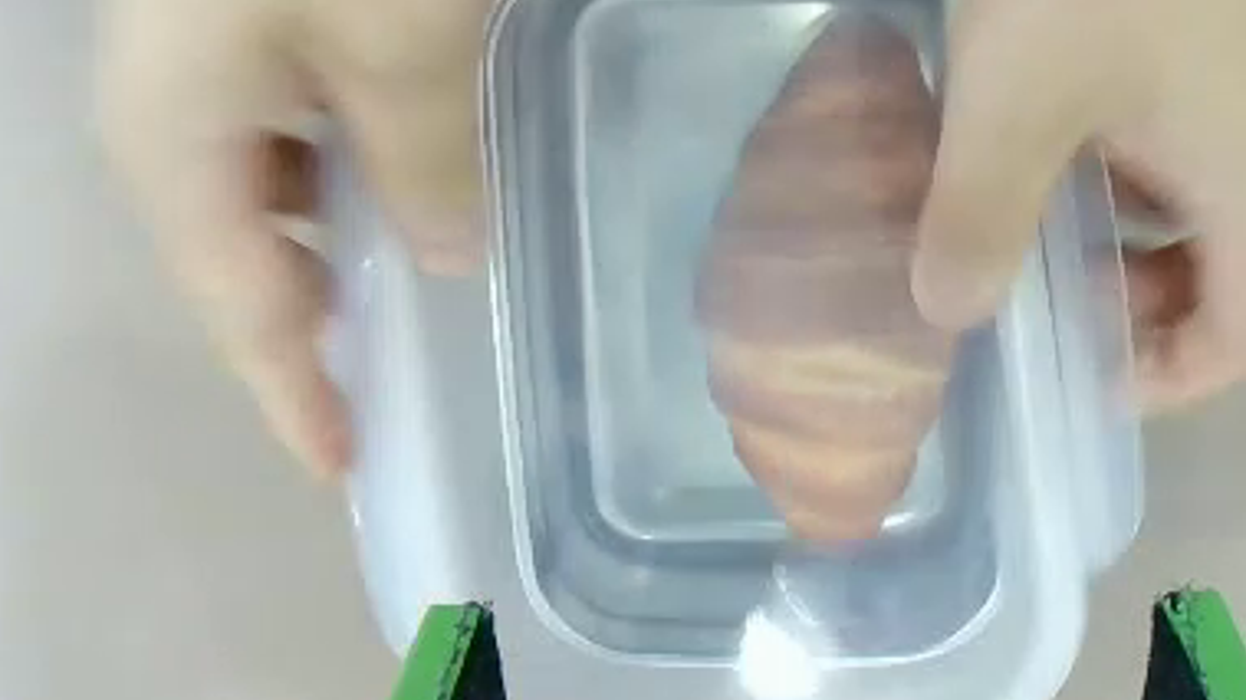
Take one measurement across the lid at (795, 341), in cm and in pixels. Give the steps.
Physical span: about 15.8 cm
Endpoints: (350, 377), (1123, 316)
Apparent span = sqrt((1123 - 350)^2 + (377 - 316)^2) = 775 px
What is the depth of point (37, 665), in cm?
38.1
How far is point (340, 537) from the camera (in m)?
0.36
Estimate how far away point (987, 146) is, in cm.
20.0
